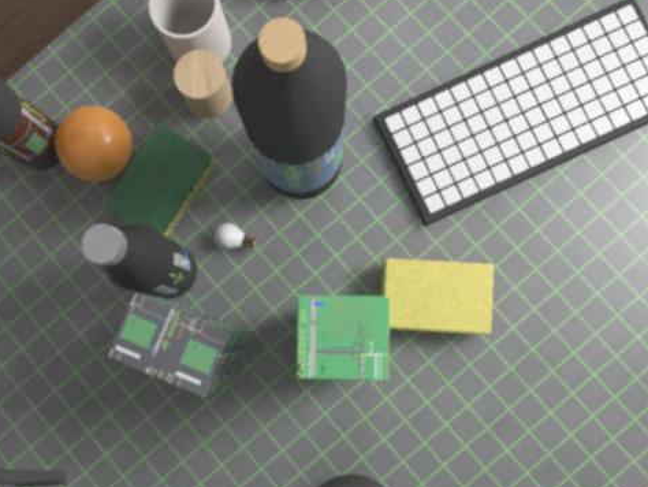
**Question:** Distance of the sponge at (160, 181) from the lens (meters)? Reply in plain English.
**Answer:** 0.732 metres.

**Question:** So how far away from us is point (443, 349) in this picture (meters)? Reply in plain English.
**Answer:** Roughly 0.734 metres.

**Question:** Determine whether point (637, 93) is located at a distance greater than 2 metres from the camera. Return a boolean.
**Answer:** False

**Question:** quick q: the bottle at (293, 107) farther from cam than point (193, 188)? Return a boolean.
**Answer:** False

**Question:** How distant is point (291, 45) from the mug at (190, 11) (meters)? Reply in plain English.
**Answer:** approx 0.366 metres

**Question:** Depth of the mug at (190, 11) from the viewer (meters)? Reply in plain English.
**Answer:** Somewhere near 0.770 metres.

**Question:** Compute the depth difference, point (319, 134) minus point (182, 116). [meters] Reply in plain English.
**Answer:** Roughly -0.235 metres.

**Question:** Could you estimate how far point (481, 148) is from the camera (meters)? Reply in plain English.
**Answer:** The camera is 0.744 metres from point (481, 148).

